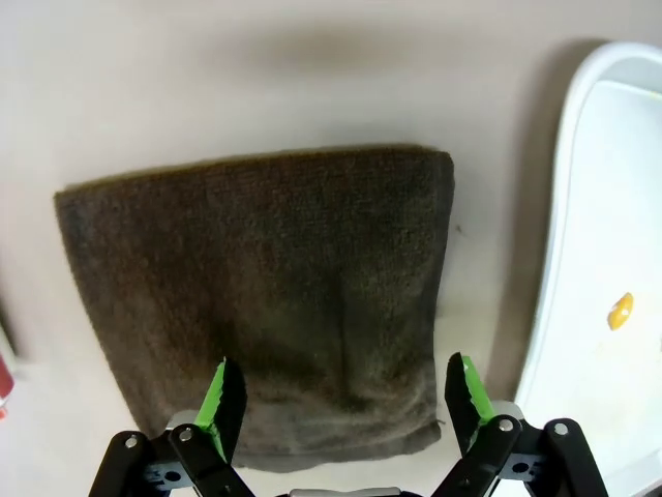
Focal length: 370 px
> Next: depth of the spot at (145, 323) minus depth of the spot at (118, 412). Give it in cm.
about -3.5 cm
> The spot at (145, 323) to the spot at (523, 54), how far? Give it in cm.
about 19.6 cm
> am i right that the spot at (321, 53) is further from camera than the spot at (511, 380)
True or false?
false
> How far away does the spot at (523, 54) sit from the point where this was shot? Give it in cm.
about 12.3 cm
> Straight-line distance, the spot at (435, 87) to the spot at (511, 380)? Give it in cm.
about 15.4 cm
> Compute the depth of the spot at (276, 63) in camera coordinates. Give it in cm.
about 12.5 cm
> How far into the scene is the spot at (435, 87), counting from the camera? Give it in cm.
about 12.9 cm
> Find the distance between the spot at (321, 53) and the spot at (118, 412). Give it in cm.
about 21.7 cm
